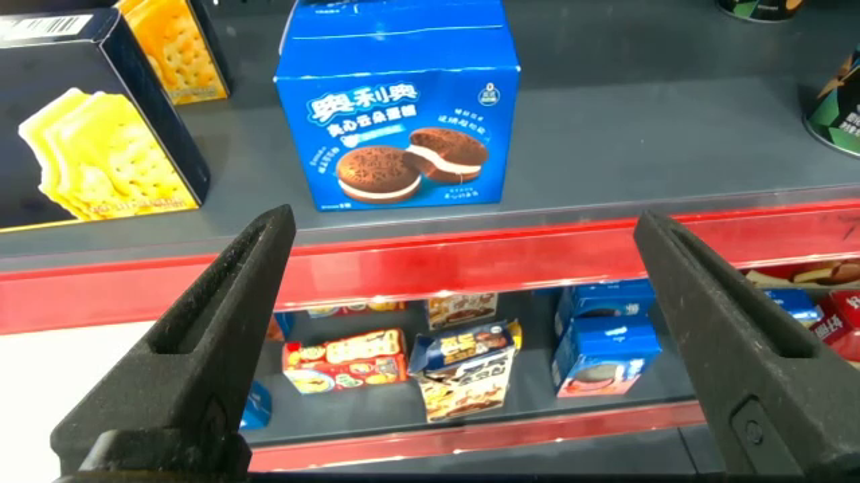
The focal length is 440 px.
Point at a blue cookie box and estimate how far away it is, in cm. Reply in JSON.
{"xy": [395, 67], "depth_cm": 20.5}
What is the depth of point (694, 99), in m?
0.326
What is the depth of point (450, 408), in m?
0.569
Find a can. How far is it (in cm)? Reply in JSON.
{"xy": [831, 121], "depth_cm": 28.9}
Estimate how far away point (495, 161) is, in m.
0.246
